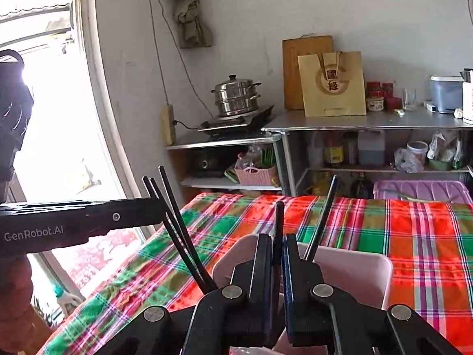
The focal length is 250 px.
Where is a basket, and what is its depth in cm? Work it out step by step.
Position in the image: (252, 176)
Endpoints: (236, 174), (278, 176)
Apparent size = sqrt((278 - 236)**2 + (176 - 174)**2) = 42 px
Physical size ~ 22.7 cm
Depth = focal length * physical size / apparent size = 250 * 22.7 / 42 = 135.1 cm
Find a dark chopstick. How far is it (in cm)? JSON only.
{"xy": [311, 251], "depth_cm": 17.2}
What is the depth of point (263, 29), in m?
1.375
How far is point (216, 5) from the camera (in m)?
1.374
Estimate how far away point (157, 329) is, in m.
0.059
